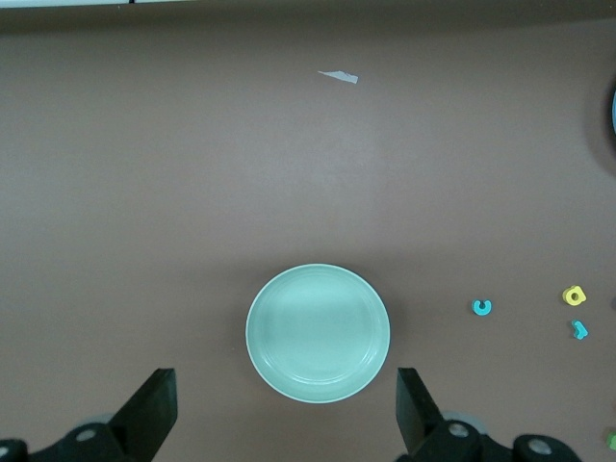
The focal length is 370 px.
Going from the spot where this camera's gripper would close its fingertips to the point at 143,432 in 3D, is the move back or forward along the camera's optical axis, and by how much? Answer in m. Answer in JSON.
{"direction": "back", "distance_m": 0.043}

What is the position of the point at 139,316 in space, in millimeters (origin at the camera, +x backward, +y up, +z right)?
(-538, -117, -249)

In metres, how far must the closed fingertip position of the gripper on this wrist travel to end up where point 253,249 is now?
0.372

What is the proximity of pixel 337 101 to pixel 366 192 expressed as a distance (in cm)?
13.1

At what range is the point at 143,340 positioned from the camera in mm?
540

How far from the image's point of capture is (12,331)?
0.543m

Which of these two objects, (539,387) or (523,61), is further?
(539,387)

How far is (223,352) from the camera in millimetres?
539

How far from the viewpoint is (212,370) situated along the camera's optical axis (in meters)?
0.542

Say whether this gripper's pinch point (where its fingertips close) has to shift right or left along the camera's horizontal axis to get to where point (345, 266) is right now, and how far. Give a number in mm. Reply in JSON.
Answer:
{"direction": "right", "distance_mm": 58}

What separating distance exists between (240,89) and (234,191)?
0.453 ft

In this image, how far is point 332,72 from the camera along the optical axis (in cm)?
50.5

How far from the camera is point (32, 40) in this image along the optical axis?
50.9 cm

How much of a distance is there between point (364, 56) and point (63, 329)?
1.902 feet

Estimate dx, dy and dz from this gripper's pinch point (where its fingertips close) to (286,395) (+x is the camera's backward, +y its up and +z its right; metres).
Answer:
(-0.350, -0.159, -0.024)

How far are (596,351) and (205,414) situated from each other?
573 mm

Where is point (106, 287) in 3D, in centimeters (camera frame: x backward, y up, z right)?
(-53.5, -7.5, -29.5)

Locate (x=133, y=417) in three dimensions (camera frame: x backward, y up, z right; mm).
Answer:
(-114, -56, -55)

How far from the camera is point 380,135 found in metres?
0.510

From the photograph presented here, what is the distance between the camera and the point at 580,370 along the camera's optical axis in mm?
531

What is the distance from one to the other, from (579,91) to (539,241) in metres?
0.208

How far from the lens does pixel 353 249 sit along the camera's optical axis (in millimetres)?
524
